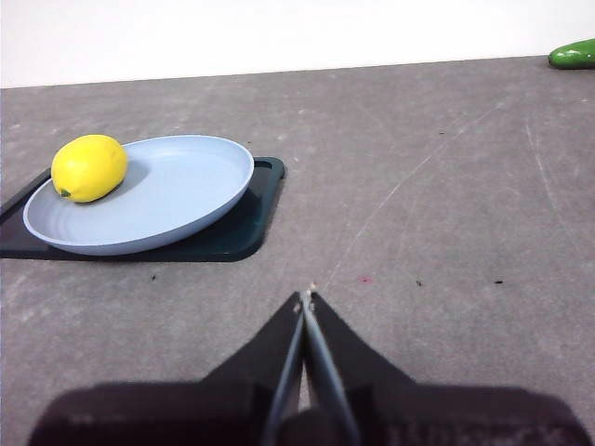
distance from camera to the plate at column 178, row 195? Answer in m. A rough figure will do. 0.40 meters
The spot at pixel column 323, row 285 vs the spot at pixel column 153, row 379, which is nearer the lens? the spot at pixel column 153, row 379
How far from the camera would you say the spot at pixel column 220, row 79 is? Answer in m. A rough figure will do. 0.74 meters
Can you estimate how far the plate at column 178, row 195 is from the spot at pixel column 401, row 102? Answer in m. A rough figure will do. 0.34 meters
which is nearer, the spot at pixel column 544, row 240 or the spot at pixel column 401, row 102 the spot at pixel column 544, row 240
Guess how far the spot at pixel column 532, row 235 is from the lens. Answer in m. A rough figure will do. 0.32 meters
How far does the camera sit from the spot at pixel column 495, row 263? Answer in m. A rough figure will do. 0.30 meters
